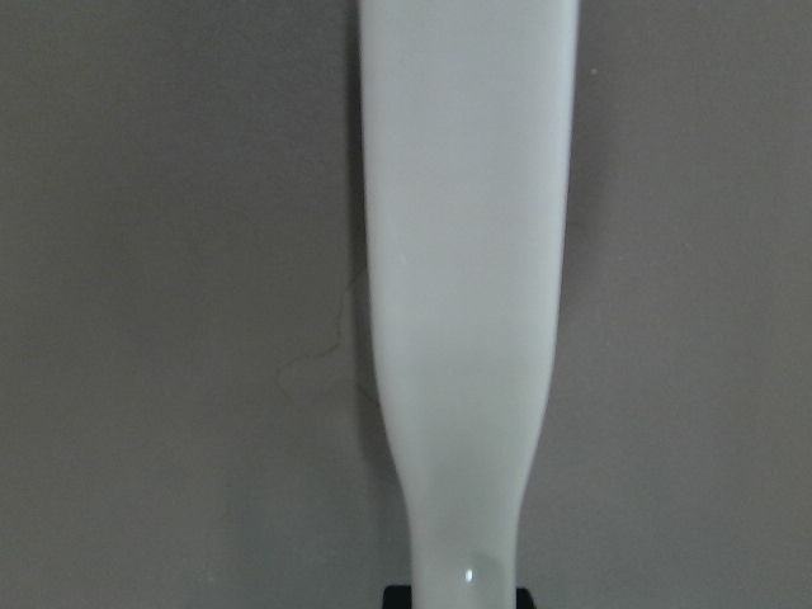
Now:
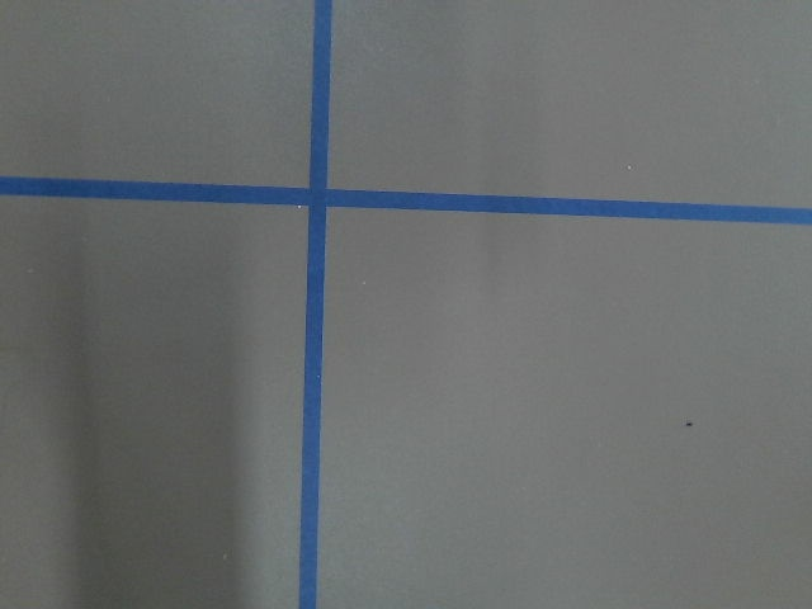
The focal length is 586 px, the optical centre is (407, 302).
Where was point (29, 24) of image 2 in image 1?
out of view
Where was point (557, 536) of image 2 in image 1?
out of view
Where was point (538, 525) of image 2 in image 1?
out of view
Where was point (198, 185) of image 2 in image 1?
out of view
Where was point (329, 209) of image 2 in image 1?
out of view
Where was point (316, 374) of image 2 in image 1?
out of view
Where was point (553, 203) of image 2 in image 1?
out of view
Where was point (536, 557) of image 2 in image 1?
out of view
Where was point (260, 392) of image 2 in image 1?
out of view
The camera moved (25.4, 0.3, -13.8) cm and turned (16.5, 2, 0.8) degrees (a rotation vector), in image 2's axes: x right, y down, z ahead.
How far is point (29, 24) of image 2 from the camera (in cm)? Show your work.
Same point in image 1: out of view, so can't triangulate
Estimated depth ≈ 31.6 cm
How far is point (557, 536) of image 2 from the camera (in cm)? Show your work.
Same point in image 1: out of view, so can't triangulate
Estimated depth ≈ 35.1 cm
